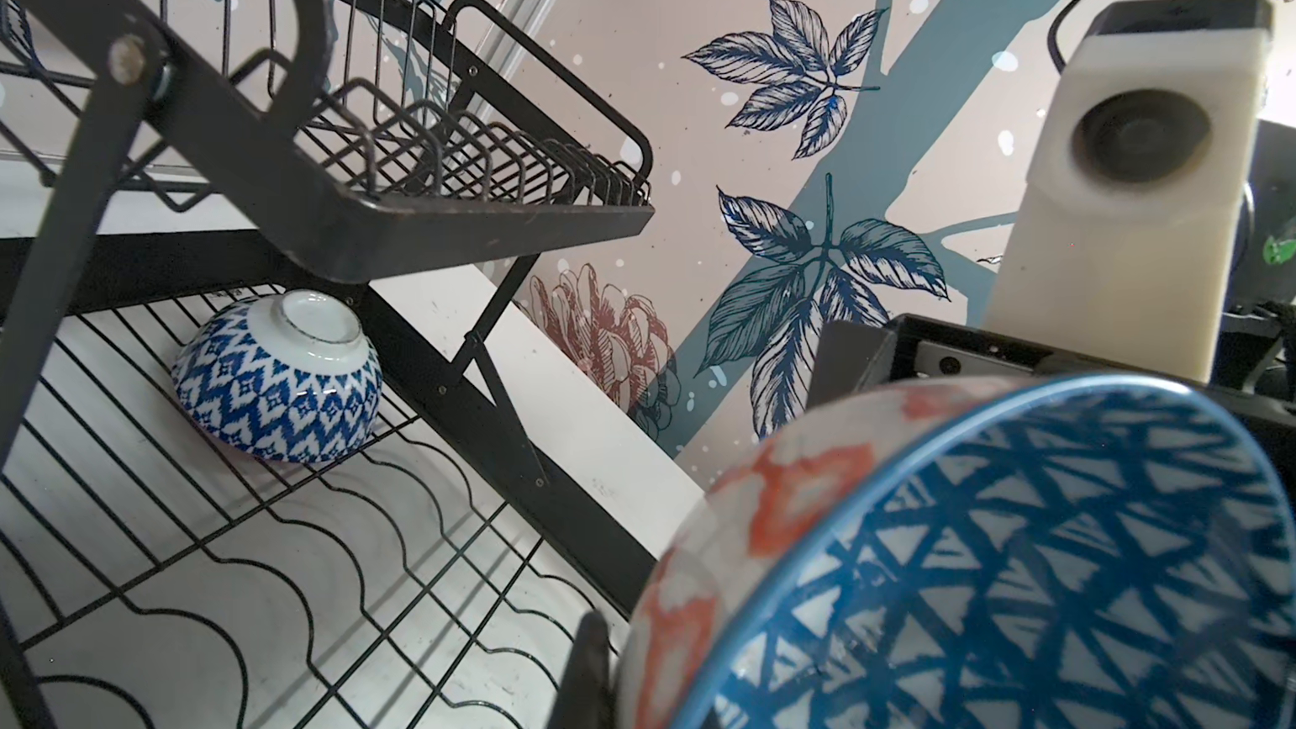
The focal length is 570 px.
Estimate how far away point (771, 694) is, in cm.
11.8
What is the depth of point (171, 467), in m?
0.283
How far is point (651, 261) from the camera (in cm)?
74.2
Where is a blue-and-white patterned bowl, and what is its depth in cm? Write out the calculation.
Position in the image: (274, 374)
Opposite edges: (261, 298), (293, 462)
Span in the image = √((293 − 261)² + (462 − 298)²) = 167 px
Real span ≈ 9.2 cm
Depth = focal length × real span ÷ span in the image = 570 × 9.2 ÷ 167 = 31.4 cm
